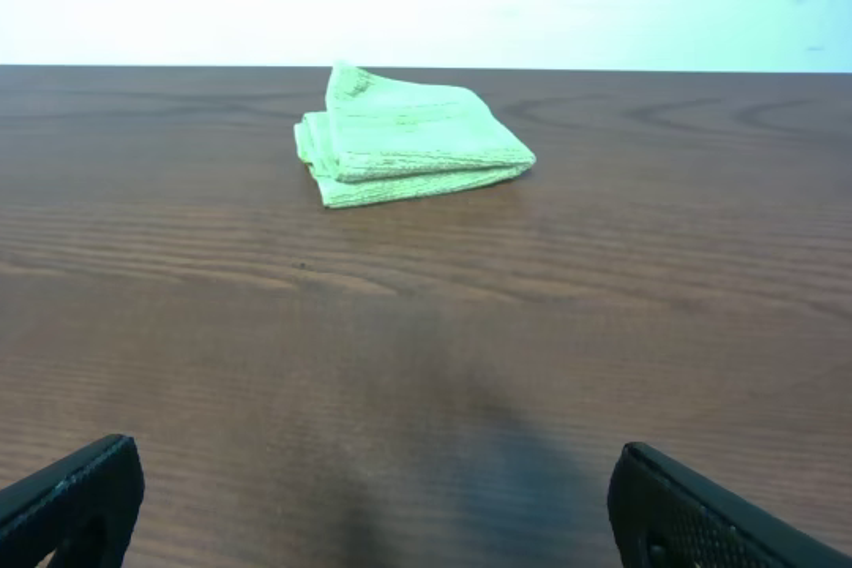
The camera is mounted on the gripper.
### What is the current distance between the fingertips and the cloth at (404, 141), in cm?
31.2 cm

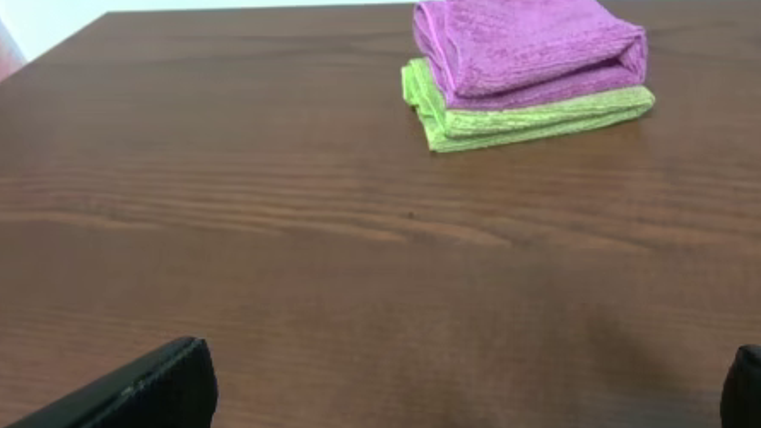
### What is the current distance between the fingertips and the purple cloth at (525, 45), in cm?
29.8 cm

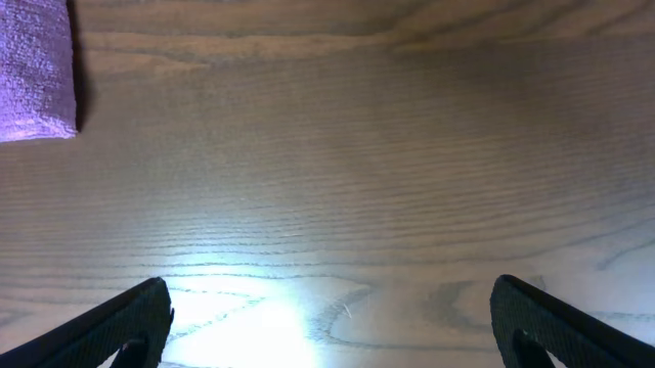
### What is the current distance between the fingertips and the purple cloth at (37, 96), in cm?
24.6 cm

